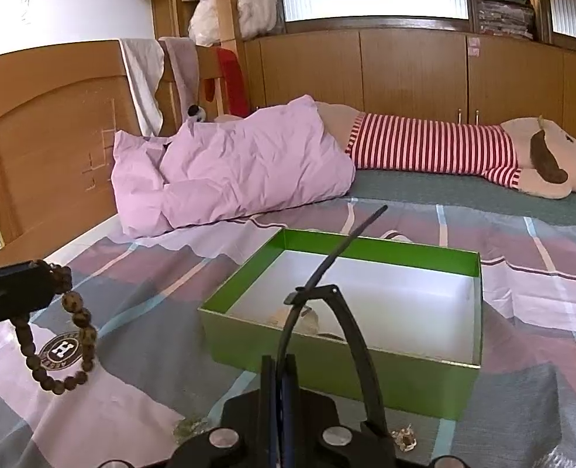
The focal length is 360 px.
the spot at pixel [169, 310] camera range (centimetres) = 46.6
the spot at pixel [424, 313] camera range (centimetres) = 41.2
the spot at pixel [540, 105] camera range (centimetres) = 98.6
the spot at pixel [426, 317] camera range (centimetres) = 40.7
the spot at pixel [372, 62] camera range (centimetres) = 115.5
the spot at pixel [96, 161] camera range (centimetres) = 73.1
